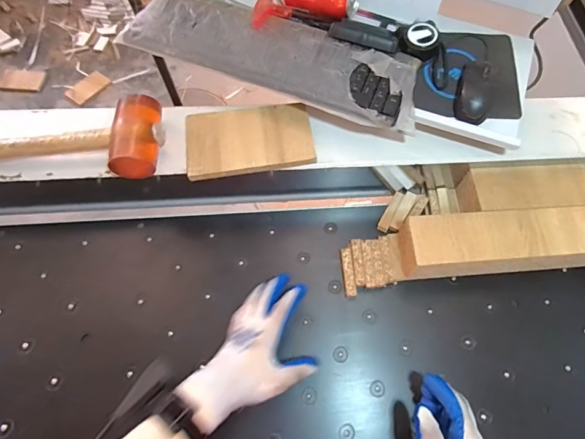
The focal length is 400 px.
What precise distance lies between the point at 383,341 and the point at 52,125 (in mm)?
608

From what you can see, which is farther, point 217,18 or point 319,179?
point 319,179

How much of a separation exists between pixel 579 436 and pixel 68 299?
76.7cm

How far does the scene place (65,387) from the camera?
0.620 meters

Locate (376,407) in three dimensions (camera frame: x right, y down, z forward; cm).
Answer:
(12.4, 26.0, 58.4)

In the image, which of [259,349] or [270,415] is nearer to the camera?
[259,349]

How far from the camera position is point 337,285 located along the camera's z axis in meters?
0.640

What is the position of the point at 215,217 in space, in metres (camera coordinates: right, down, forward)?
(-0.123, -0.008, 0.699)

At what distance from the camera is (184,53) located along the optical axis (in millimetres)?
594

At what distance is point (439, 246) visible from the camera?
0.564 metres

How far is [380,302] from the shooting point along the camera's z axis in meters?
0.632

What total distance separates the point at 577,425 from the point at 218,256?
0.585 meters

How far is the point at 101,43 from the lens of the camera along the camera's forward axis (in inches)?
83.56

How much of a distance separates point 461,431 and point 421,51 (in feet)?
1.687

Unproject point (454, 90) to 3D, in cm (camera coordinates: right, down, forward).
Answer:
(25.6, -20.4, 58.1)

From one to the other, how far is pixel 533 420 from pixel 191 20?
778 millimetres

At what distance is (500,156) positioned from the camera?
59.5cm

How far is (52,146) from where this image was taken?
58.4 centimetres

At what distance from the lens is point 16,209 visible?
0.739 metres

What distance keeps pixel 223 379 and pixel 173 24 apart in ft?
1.659

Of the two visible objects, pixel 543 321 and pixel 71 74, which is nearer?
pixel 543 321

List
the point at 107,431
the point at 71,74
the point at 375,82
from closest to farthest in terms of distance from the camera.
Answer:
the point at 107,431
the point at 375,82
the point at 71,74

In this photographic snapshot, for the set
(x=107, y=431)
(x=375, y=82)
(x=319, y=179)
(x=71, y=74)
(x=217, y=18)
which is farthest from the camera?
(x=71, y=74)
